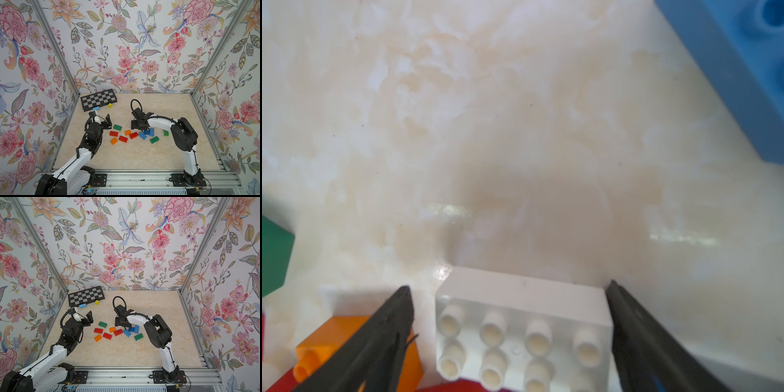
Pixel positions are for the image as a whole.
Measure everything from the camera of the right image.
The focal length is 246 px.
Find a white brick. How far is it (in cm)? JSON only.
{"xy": [521, 333], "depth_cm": 8.5}
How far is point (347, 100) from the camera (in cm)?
11.3
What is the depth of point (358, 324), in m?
0.122
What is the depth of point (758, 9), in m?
0.061
